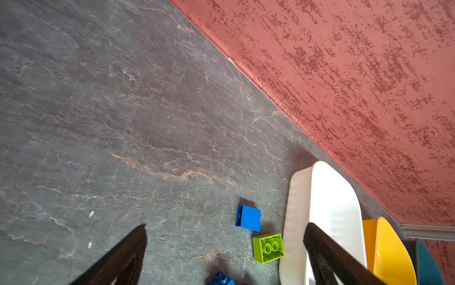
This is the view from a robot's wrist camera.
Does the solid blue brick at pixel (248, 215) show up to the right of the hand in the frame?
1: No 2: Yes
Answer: 2: Yes
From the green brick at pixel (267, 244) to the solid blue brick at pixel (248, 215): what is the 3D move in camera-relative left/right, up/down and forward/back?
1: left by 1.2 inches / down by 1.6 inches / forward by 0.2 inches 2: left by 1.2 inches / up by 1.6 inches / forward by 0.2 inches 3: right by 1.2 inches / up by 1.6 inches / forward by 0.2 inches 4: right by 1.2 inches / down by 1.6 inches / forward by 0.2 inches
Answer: 2: left by 1.2 inches / up by 1.6 inches / forward by 0.2 inches
